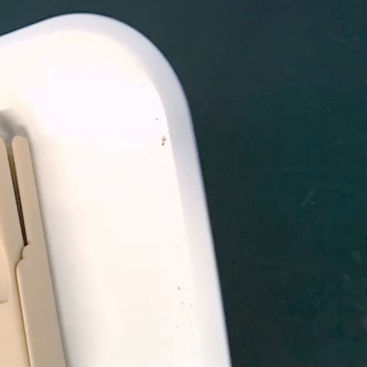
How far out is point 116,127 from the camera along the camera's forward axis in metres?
0.245

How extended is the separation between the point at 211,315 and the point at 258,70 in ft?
0.382

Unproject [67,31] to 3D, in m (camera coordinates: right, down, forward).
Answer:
(-0.046, -0.055, 0.187)

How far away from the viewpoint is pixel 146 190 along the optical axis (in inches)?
9.42

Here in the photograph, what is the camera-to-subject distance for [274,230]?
0.229 meters

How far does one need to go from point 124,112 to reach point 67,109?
0.029 metres

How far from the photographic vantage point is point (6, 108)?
0.236 meters

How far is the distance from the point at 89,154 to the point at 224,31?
0.082 m

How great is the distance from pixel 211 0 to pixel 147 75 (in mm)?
86

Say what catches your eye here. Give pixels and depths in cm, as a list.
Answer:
- white storage box (200, 258): 16.6 cm

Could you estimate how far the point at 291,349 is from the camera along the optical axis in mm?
223

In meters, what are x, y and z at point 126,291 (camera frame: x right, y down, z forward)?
(-0.028, 0.050, 0.237)

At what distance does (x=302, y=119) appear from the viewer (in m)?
0.232

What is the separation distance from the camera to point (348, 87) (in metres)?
0.230

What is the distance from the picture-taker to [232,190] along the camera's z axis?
0.770 feet
